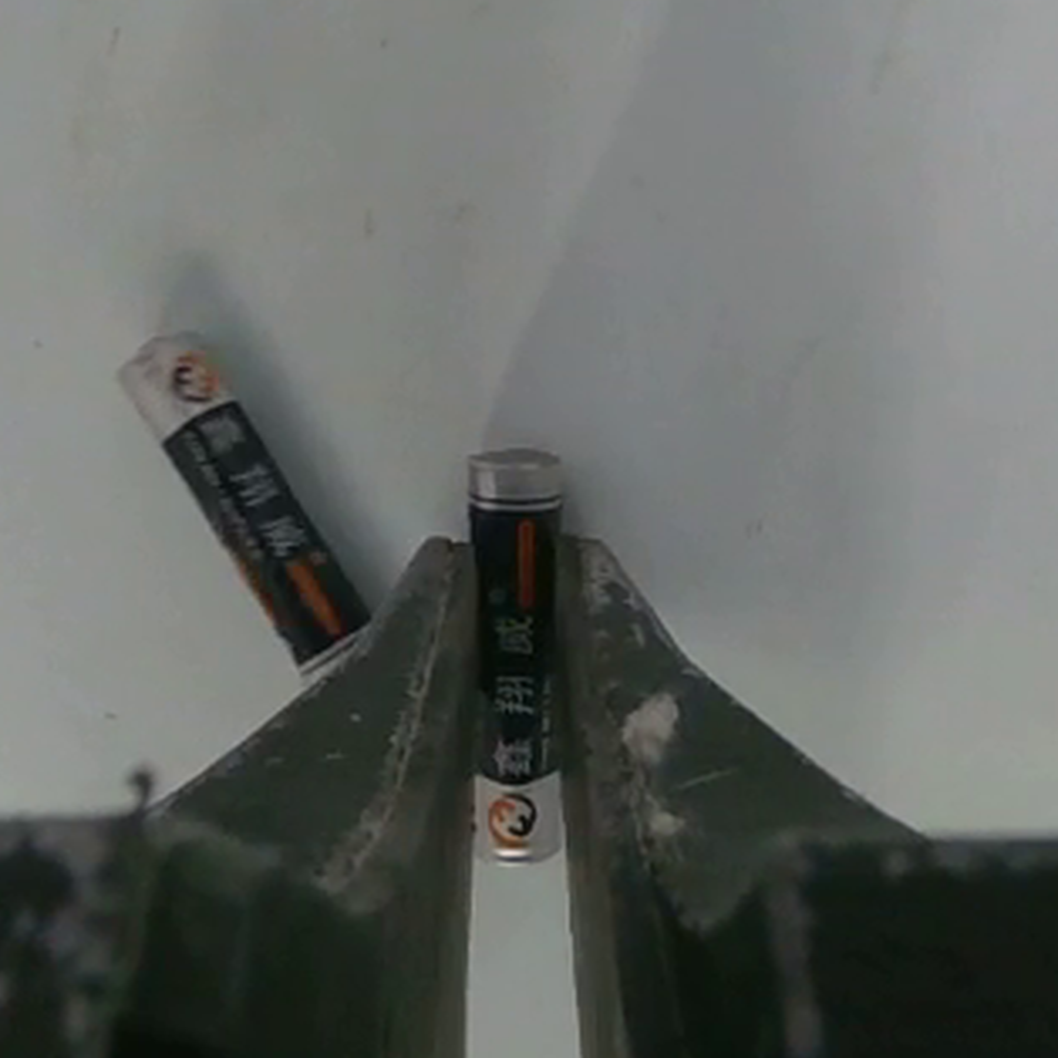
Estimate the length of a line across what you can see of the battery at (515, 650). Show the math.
Physical size ≈ 4.3 cm
Opposite edges: (515, 449), (515, 860)
Apparent size = 860 - 449 = 411 px
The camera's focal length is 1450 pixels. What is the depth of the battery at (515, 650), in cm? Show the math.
Distance = focal length * physical size / apparent size = 1450 * 4.3 / 411 = 15.2 cm
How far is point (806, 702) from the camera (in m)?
0.140
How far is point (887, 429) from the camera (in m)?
0.134
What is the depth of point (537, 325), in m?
0.144
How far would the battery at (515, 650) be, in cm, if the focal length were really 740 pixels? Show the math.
Distance = focal length * physical size / apparent size = 740 * 4.3 / 411 = 7.7 cm
